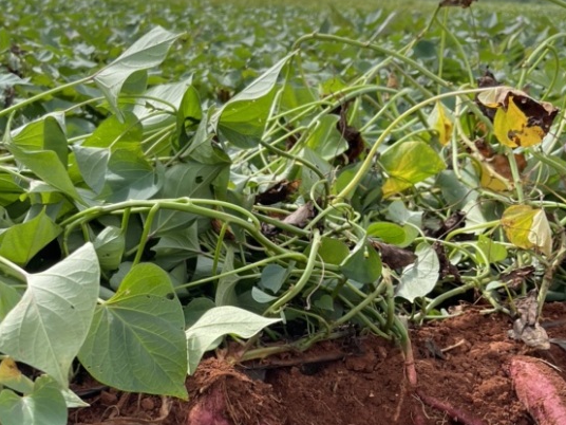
From the lens, the yellow leaf at pixel (517, 115) is about 103.9 centimeters away.
